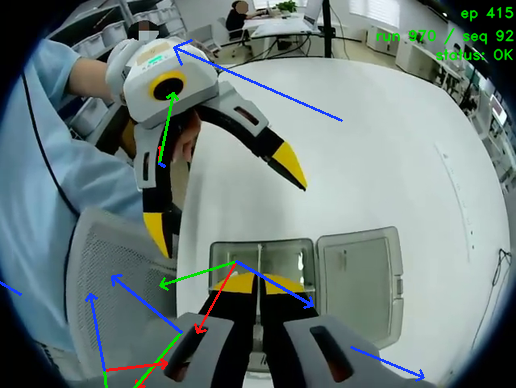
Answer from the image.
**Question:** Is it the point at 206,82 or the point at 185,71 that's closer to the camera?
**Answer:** The point at 185,71 is nearer.

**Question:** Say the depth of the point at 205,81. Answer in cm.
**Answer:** It's 10.2 cm away.

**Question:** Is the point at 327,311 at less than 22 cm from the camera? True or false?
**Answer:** True.

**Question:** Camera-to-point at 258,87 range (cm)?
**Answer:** Roughly 38.8 cm.

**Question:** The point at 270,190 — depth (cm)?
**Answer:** It's roughly 25.2 cm from the lens.

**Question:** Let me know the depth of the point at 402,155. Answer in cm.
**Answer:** 23.5 cm from the camera.

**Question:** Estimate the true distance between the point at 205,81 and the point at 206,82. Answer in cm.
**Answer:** Straight line: 0.2 cm.

